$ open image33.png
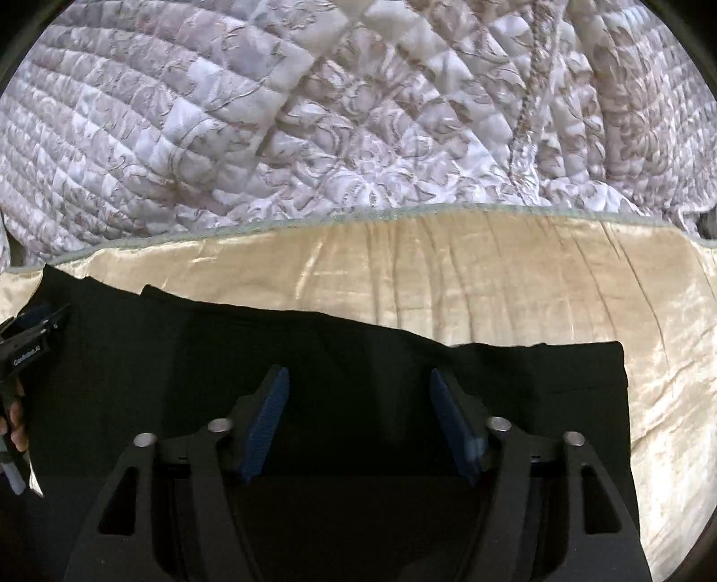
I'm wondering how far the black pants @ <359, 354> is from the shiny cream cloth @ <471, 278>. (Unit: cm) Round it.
about 7 cm
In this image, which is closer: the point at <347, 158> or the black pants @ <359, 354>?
the black pants @ <359, 354>
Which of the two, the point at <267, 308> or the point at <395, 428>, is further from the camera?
the point at <267, 308>
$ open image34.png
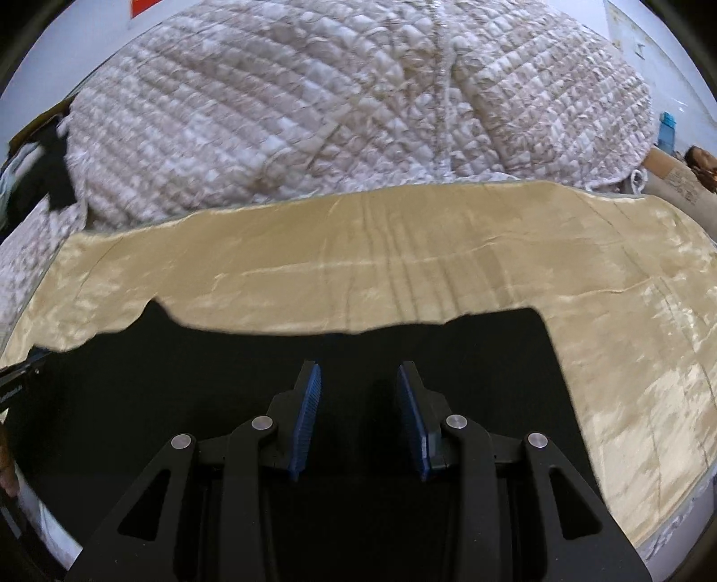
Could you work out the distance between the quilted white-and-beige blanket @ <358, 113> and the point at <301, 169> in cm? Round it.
about 13 cm
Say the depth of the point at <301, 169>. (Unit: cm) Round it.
about 40 cm
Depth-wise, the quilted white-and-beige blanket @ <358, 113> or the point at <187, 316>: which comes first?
the point at <187, 316>
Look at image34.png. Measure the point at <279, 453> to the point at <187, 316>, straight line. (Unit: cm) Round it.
about 21 cm
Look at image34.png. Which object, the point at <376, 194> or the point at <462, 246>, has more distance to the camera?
the point at <376, 194>
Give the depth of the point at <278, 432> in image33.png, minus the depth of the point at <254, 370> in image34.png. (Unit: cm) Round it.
-6 cm
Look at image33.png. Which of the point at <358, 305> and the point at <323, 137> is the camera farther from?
the point at <323, 137>
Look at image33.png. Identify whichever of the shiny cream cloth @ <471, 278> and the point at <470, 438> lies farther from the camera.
the shiny cream cloth @ <471, 278>
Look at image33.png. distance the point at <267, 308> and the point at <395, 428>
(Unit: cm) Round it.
about 9 cm
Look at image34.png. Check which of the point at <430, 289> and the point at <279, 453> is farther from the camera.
the point at <430, 289>
